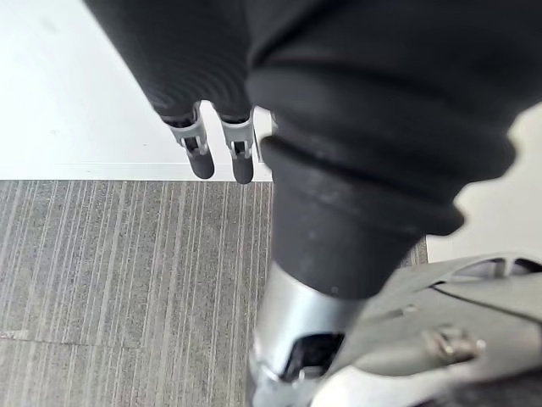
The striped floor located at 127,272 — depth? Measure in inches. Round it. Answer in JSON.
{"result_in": 23}
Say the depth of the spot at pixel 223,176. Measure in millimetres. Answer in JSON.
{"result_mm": 631}
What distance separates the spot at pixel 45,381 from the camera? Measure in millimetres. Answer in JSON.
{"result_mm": 529}
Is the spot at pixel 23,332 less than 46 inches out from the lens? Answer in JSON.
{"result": true}
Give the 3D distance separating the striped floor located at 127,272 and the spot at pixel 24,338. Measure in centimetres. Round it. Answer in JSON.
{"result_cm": 26}
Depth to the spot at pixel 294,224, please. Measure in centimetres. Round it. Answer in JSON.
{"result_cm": 7}
